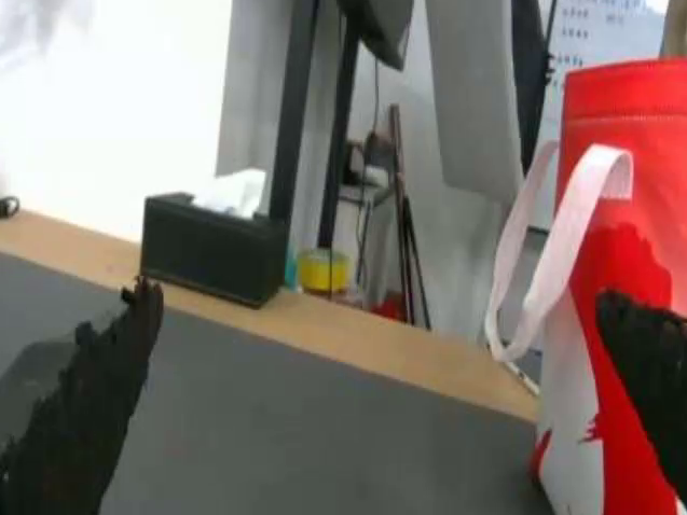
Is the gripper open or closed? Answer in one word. Open
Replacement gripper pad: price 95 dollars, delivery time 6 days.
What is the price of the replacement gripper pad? 95 dollars
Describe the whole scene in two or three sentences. A dark grey surface with a light wood-coloured strip along its far edge fills the lower part of the view, with a black tissue box on the strip and a red and white bag with white handles on the right. Behind them are dark upright posts, a pale wall and some clutter, including a yellow object. Dark, rough-edged gripper fingers show at the left and right sides.
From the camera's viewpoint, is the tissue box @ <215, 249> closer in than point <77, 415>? Nope.
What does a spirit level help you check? It helps you check whether a surface is perfectly horizontal or vertical.
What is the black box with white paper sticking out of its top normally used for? It holds tissues and lets people pull them out one at a time.
